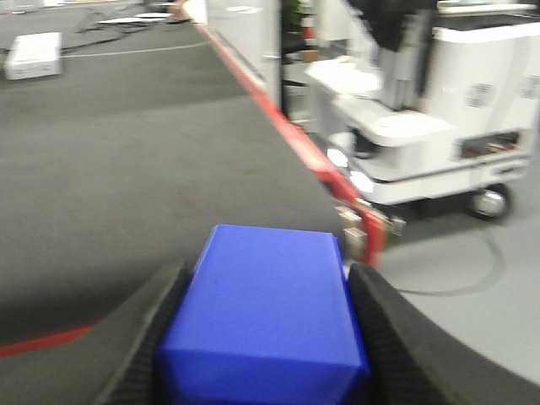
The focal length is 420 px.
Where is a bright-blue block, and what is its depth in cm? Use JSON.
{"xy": [266, 312], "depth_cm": 9.5}
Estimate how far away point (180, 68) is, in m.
1.338
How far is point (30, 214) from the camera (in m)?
0.598
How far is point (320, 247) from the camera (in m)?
0.132
